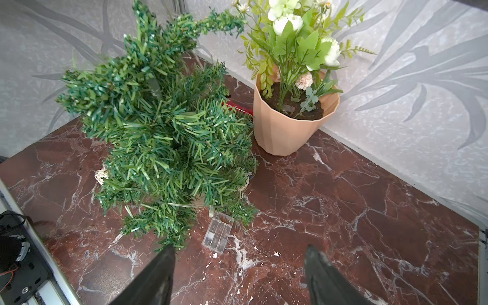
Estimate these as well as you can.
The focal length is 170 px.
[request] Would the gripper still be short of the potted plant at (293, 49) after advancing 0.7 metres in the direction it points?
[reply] No.
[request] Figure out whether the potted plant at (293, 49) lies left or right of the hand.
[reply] Right.
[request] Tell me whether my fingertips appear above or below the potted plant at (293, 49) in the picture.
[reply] Below.
